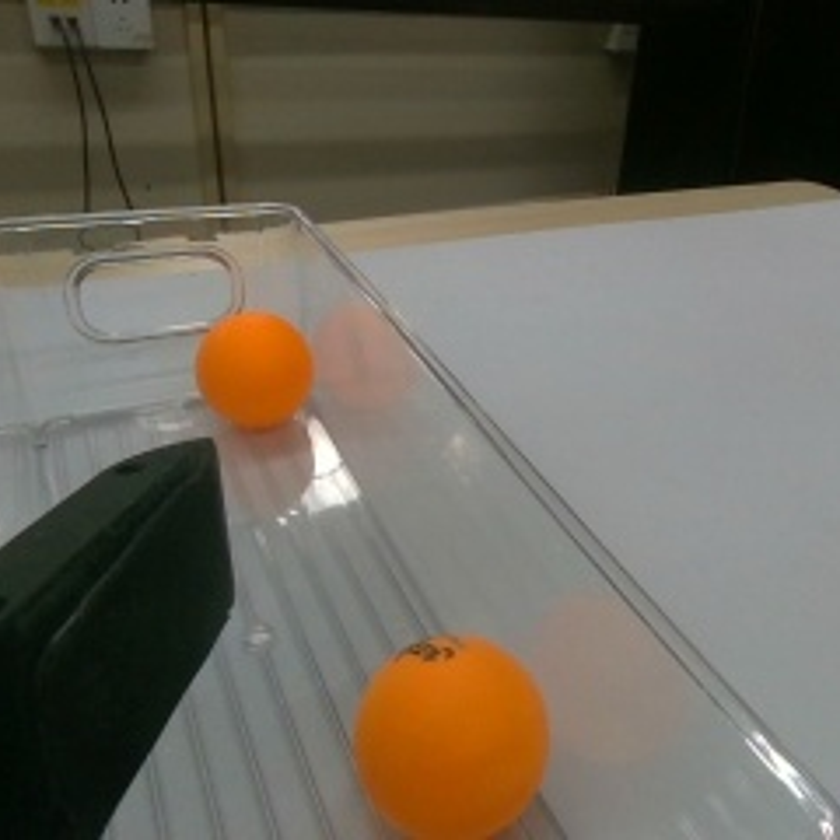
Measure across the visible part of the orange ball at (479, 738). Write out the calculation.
Physical size ≈ 3.8 cm
Endpoints: (355, 738), (547, 738)
Apparent size = 547 − 355 = 192 px
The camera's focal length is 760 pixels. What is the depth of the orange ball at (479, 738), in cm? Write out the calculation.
Distance = focal length × physical size / apparent size = 760 × 3.8 / 192 = 15.0 cm
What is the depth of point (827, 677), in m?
0.21
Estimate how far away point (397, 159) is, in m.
1.60
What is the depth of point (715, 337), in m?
0.38
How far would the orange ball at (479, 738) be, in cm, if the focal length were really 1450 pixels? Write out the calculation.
Distance = focal length × physical size / apparent size = 1450 × 3.8 / 192 = 28.7 cm
